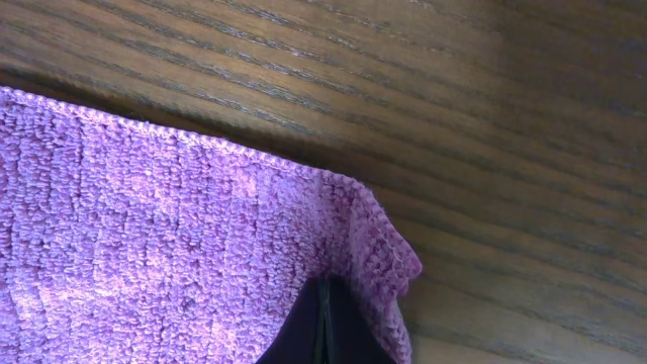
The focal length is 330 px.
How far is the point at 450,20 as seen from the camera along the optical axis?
8.6 cm

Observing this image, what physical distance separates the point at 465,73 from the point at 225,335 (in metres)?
0.101

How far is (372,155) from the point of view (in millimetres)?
92

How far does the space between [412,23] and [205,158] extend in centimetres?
6.6

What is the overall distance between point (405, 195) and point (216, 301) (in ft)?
0.206

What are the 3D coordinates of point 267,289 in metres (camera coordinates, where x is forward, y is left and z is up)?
(0.094, 0.015, -0.031)

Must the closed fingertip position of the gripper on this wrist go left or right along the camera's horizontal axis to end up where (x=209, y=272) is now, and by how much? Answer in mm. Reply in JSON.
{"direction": "left", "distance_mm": 32}

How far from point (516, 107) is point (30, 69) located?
0.448 feet

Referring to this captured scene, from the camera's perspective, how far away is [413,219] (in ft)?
0.307

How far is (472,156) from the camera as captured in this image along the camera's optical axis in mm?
90

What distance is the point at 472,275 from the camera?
0.095m

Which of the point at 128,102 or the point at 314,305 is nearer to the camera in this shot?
the point at 314,305

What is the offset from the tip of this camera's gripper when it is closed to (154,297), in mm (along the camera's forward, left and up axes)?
(1, 49, 0)

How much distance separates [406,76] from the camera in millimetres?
88

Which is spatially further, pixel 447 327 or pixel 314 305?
pixel 447 327

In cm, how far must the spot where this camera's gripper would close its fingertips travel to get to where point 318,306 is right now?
2.2

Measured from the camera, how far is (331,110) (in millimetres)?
91

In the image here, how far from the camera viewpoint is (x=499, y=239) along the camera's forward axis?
0.305 feet

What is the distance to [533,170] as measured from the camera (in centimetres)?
9.0

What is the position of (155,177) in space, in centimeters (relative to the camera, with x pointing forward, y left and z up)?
(9.0, 4.6, 0.1)

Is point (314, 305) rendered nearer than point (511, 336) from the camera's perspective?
Yes

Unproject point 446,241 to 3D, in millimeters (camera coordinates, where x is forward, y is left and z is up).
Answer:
(94, -36, -17)

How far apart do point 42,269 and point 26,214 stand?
0.055 feet
